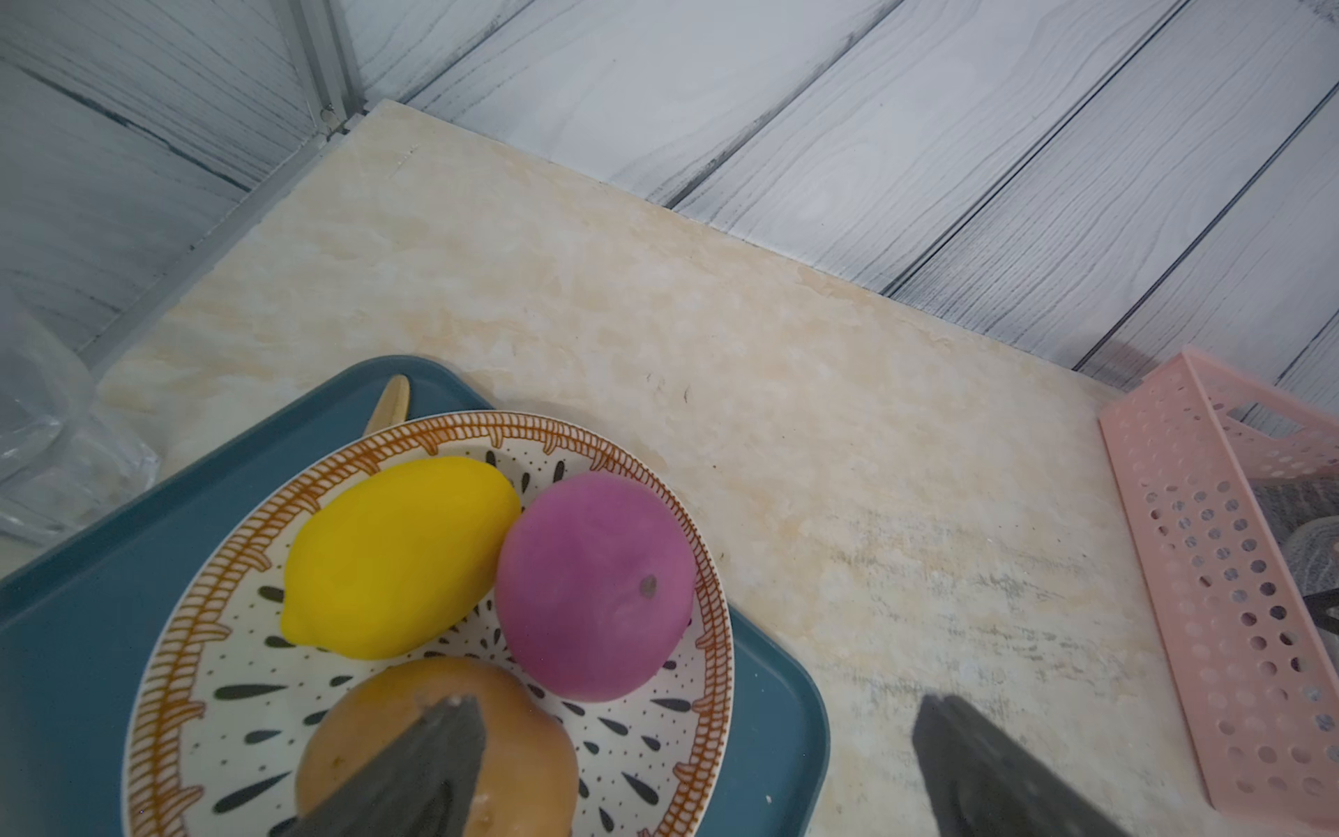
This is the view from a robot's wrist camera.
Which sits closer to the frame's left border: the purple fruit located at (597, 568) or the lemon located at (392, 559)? The lemon.
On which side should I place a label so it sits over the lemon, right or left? Left.
